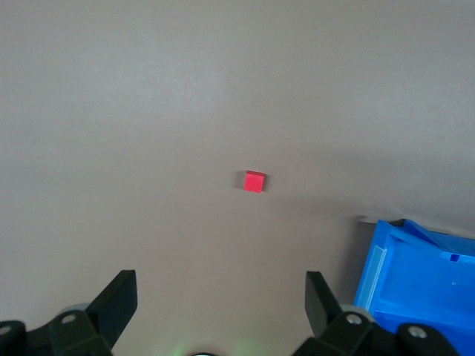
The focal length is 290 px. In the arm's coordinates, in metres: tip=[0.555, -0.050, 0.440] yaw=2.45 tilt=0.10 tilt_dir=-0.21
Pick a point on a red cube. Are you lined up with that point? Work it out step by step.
Red cube: pixel (254, 178)
Where the gripper would land: (253, 184)
Error right in the picture ≈ 0.003 m
Error up in the picture ≈ 0.012 m
Picture right, in the arm's axes = (cos(yaw), sin(yaw)) = (cos(2.45), sin(2.45)) = (-0.770, 0.638)
Picture up, in the arm's axes = (-sin(yaw), cos(yaw)) = (-0.638, -0.770)
Move = error right * picture right + error up * picture up = 0.003 * (-0.770, 0.638) + 0.012 * (-0.638, -0.770) = (-0.010, -0.007) m
New position = tip + move = (0.555, -0.050) + (-0.010, -0.007) = (0.545, -0.057) m
Distance to move = sqrt((-0.010)^2 + (-0.007)^2) = 0.012 m
Lined up (within 0.02 m)? 0.012 < 0.02, so yes
